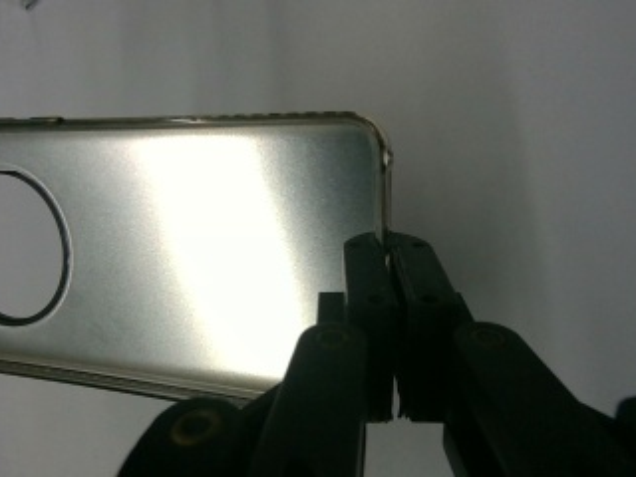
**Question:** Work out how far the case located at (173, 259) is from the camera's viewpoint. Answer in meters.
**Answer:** approximately 0.118m

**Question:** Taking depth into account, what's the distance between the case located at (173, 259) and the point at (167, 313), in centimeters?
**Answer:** approximately 1.5cm

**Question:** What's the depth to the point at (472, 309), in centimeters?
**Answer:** approximately 15.7cm

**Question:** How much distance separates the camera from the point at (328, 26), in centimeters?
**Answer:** approximately 19.5cm

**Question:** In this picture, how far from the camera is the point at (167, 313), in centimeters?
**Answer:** approximately 12.1cm

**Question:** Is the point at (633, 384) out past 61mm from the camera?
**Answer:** yes

